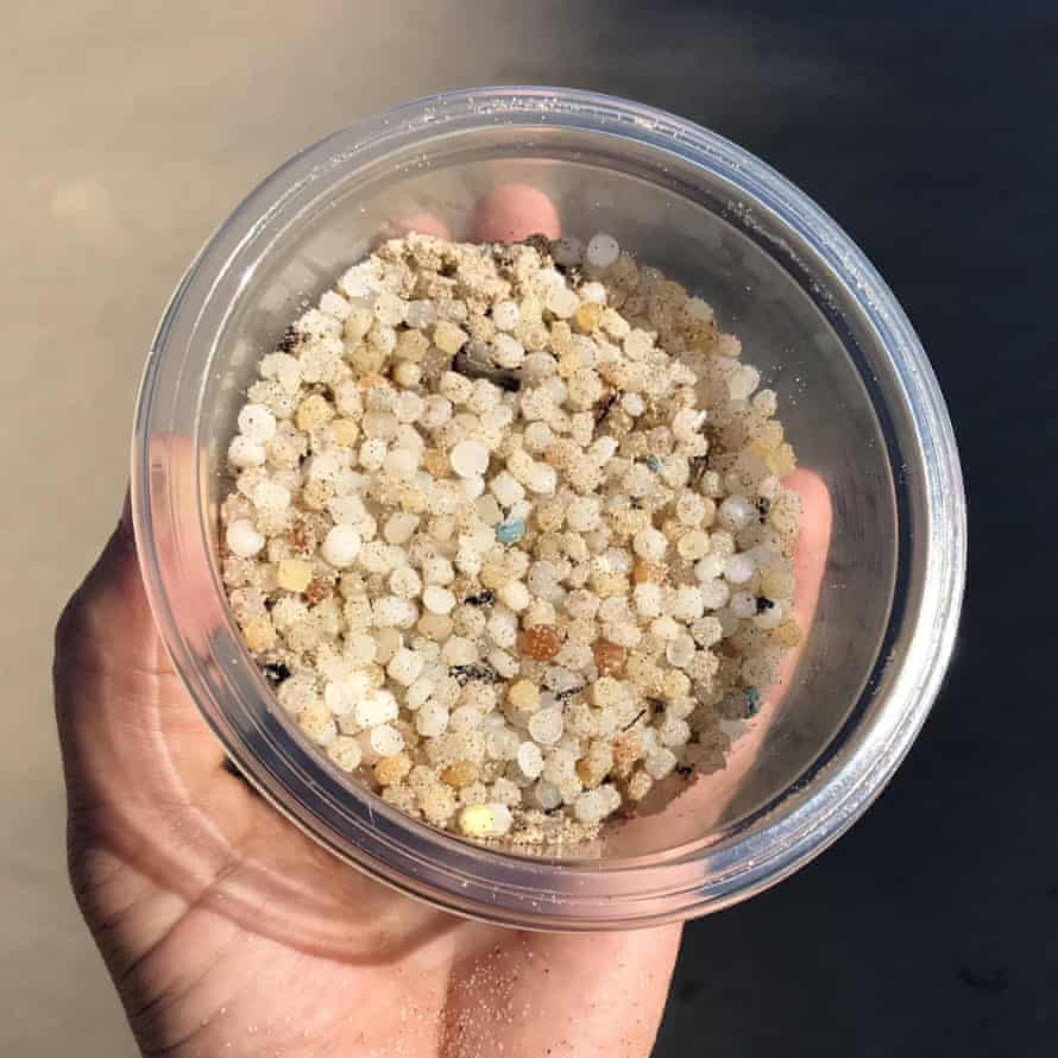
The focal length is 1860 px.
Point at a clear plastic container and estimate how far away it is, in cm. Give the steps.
Location: (780, 332)
Opposite edges: (275, 177), (881, 783)
Size in the image = sqrt((881 - 275)^2 + (783 - 177)^2) = 857 px
Physical size: about 11.5 cm
Distance = focal length * physical size / size in the image = 1860 * 11.5 / 857 = 25.0 cm
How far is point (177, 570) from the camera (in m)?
0.231
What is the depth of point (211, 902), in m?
0.246
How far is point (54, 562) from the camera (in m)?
0.293
